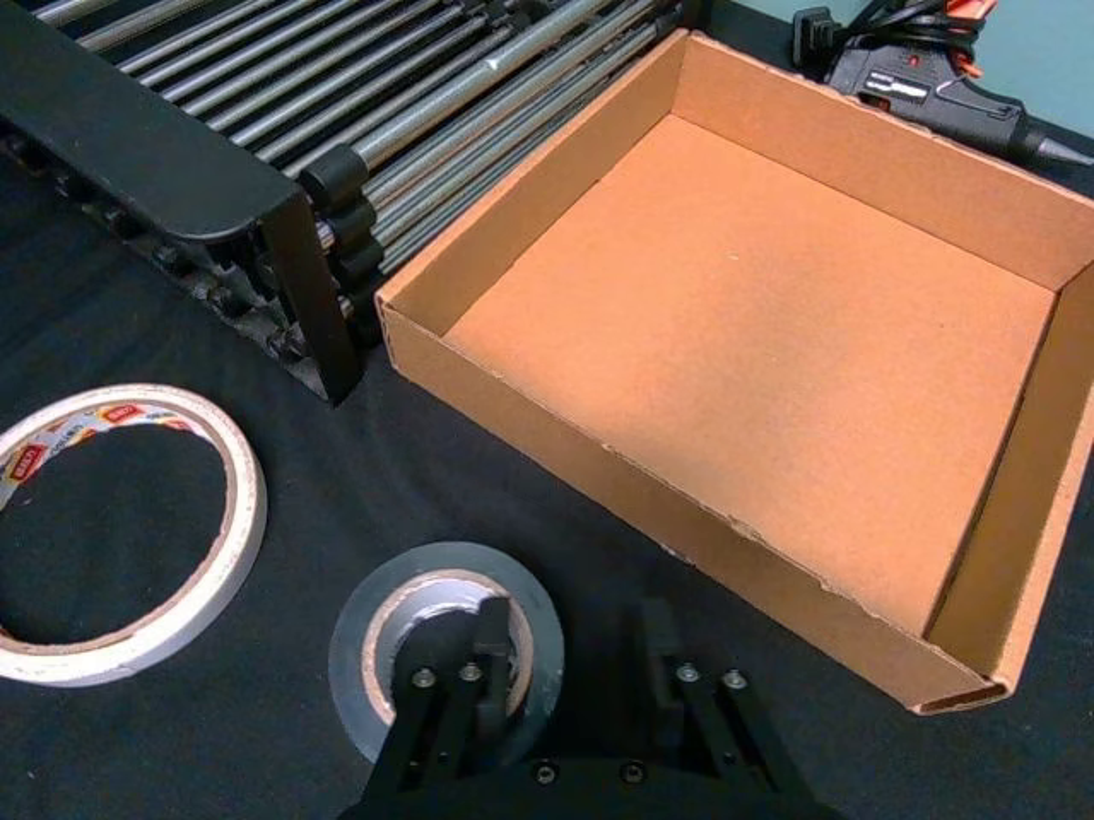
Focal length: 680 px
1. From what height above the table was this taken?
The camera is 20.2 cm above the table.
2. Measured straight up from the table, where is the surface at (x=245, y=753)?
Relative to the table, the height of the surface at (x=245, y=753) is 0.0 cm.
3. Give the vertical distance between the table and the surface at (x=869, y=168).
Measured up from the table, the surface at (x=869, y=168) is at 1.7 cm.
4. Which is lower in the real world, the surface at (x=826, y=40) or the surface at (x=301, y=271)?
Of the surface at (x=826, y=40) and the surface at (x=301, y=271), the surface at (x=826, y=40) is lower.
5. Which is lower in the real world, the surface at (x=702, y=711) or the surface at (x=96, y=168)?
The one that's lower is the surface at (x=702, y=711).
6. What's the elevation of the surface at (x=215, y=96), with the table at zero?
Measured up from the table, the surface at (x=215, y=96) is at 1.5 cm.
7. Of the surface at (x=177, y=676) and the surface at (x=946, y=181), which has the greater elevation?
The one that's higher is the surface at (x=946, y=181).
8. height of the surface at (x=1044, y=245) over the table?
Measured up from the table, the surface at (x=1044, y=245) is at 1.8 cm.
